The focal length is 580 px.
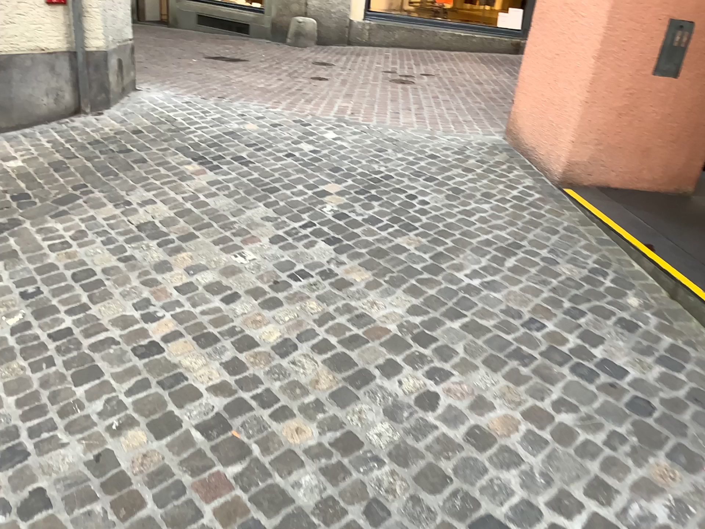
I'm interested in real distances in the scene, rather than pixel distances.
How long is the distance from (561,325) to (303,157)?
86.8 inches

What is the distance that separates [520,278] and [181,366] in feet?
5.11

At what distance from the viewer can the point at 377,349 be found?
2240mm

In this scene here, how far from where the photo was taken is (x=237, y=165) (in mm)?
3816

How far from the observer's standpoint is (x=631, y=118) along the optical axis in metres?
3.45

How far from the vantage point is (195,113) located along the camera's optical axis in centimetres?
476

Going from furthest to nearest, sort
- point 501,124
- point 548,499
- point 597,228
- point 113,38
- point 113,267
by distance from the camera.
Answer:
point 501,124
point 113,38
point 597,228
point 113,267
point 548,499

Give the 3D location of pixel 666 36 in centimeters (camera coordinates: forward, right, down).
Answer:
(325, 178, -127)

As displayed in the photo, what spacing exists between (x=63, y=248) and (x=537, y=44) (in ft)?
10.7

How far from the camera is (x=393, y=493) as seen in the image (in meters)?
1.68

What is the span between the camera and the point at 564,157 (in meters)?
3.64

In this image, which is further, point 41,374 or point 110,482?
point 41,374

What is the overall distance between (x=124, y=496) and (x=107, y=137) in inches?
125

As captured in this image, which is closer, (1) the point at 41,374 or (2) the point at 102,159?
(1) the point at 41,374

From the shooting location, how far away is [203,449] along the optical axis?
5.89ft

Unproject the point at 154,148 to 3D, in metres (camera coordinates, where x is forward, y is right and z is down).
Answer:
(4.03, -1.33, -0.80)

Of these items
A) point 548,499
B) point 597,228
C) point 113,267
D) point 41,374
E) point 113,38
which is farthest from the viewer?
point 113,38

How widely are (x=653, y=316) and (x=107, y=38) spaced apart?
4053 mm

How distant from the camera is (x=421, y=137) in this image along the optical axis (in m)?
4.47

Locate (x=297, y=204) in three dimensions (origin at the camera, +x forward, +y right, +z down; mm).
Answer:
(3318, -280, -346)

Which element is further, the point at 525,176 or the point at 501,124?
the point at 501,124

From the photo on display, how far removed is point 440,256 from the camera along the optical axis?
285 centimetres

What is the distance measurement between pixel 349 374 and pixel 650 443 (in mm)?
1006
